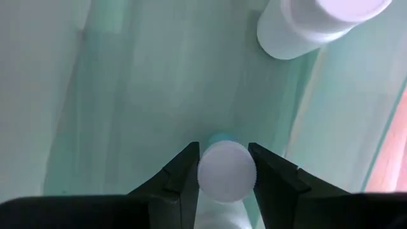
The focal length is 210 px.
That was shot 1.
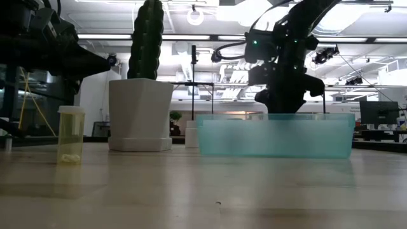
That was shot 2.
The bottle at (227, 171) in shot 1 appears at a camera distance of 3 inches.
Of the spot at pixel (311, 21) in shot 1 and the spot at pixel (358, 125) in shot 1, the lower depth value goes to the spot at pixel (311, 21) in shot 1.
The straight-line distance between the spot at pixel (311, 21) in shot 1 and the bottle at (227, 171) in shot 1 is 3 inches.
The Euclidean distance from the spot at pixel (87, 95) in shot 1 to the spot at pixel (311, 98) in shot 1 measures 6 inches.
